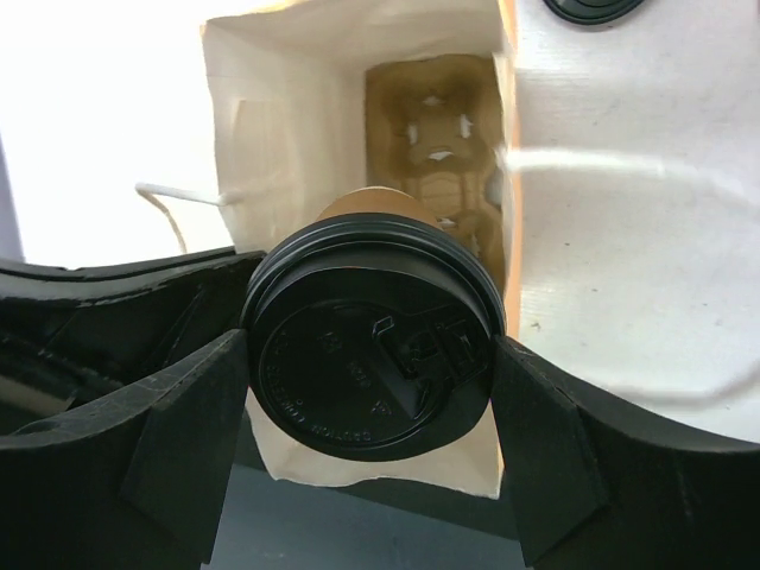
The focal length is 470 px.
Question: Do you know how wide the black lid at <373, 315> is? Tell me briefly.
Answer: 7.5 cm or so.

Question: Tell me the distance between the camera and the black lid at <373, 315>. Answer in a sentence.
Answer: I'd estimate 13.2 cm.

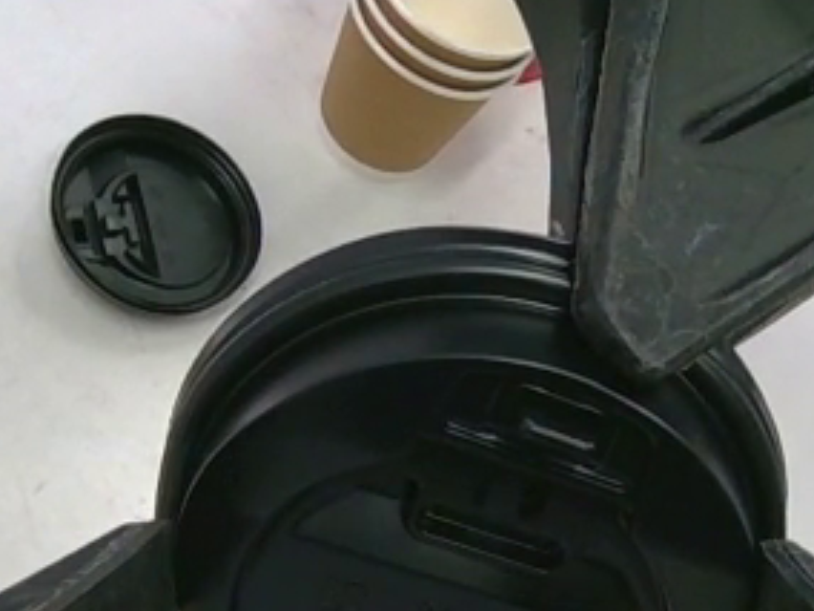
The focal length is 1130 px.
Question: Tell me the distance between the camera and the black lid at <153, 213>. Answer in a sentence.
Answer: I'd estimate 50.0 cm.

